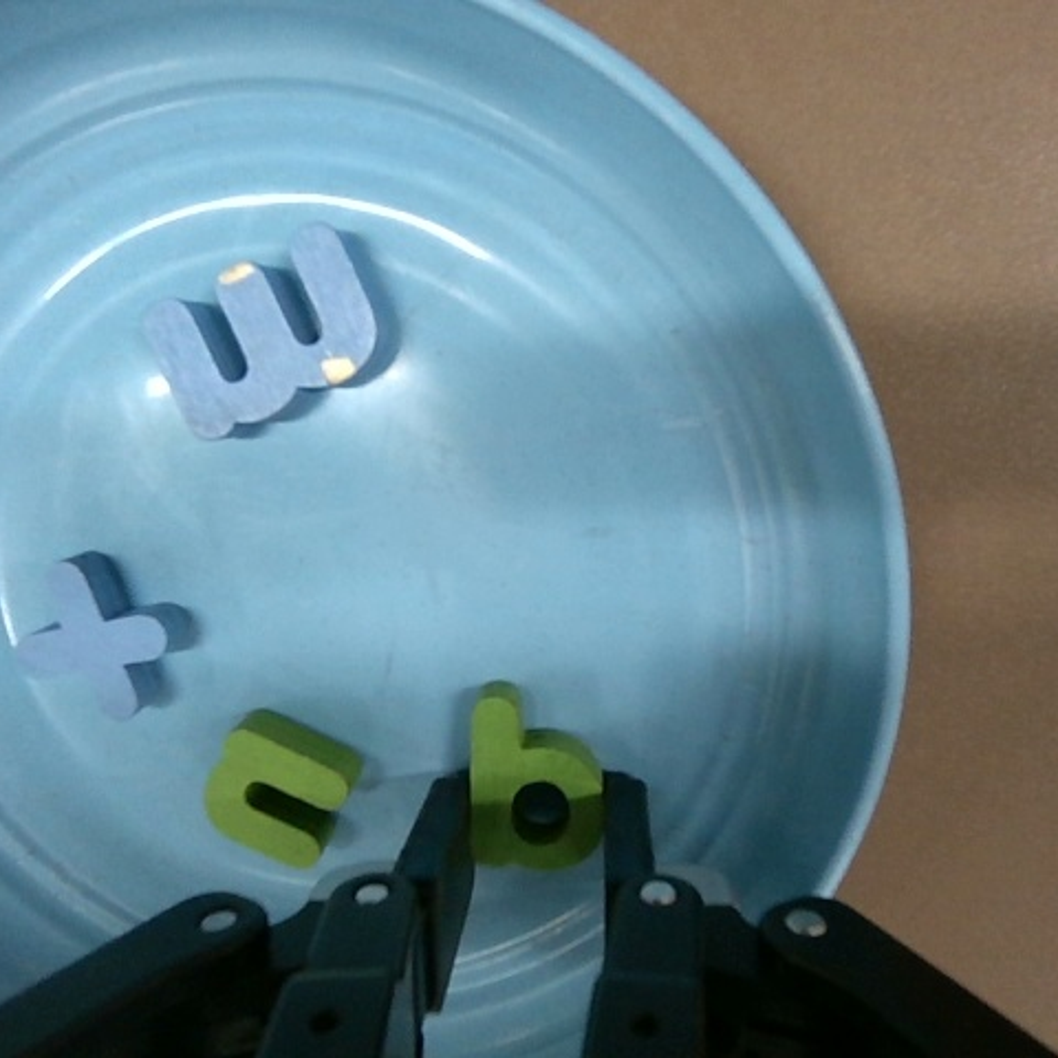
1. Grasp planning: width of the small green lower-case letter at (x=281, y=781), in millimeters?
24 mm.
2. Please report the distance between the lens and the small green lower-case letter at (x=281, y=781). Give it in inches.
6.1 in.
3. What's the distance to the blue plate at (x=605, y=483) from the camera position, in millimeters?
146 mm.
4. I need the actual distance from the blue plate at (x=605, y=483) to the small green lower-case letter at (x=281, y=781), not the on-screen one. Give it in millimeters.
80 mm.
